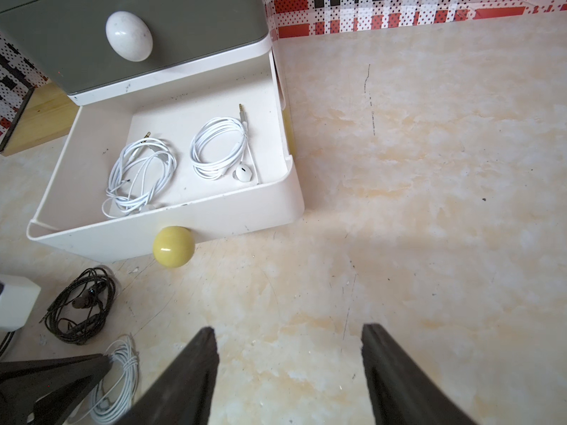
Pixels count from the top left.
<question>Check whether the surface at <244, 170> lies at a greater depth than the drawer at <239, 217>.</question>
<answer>Yes.</answer>
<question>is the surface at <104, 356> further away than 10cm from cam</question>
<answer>Yes.</answer>
